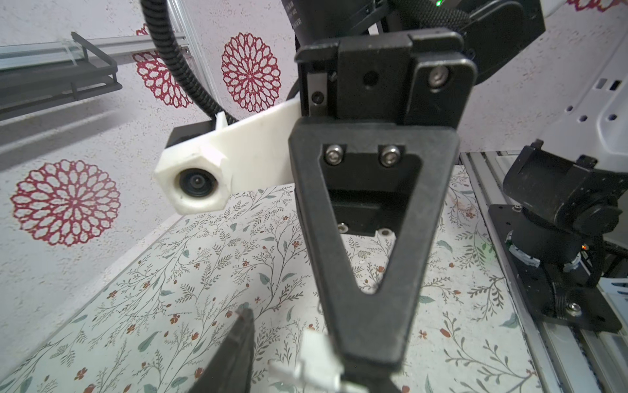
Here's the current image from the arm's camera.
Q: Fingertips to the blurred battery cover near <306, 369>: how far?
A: The gap is 1.5 in.
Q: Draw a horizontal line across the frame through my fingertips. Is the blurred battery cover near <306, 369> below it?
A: Yes.
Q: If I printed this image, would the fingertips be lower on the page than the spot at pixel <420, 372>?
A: No.
